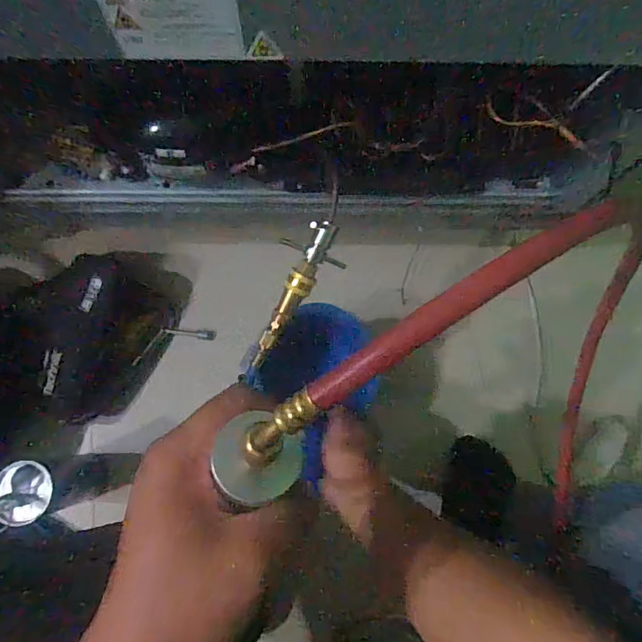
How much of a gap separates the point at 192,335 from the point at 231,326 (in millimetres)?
62

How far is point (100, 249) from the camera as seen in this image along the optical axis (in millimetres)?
610

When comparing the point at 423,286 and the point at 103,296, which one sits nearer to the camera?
the point at 103,296

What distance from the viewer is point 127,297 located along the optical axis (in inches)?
25.73

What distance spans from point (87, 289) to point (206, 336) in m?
0.189

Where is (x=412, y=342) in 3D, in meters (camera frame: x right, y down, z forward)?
(0.030, 0.007, 0.151)

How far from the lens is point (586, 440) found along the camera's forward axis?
66.8 cm

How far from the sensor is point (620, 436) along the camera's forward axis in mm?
651

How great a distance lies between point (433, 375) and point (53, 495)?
1.675 ft

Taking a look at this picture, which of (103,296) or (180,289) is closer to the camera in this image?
(103,296)

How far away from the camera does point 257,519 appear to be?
20.6 centimetres

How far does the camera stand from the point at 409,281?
722 millimetres

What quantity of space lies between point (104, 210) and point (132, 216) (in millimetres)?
37

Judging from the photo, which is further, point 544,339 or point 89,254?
point 544,339

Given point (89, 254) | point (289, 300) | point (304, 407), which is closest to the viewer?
point (304, 407)

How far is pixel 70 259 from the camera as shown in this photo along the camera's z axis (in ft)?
1.934

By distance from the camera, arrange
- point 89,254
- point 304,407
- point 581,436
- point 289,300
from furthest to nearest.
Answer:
point 581,436 > point 89,254 > point 289,300 > point 304,407

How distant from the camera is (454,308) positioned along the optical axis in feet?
0.494

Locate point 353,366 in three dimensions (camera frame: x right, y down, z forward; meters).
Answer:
(0.011, 0.015, 0.153)

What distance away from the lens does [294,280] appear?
413 millimetres

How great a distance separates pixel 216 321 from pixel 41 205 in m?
0.289

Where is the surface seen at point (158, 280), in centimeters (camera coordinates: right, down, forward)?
(-24.3, -6.1, 67.3)

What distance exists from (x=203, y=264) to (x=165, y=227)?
0.265 ft
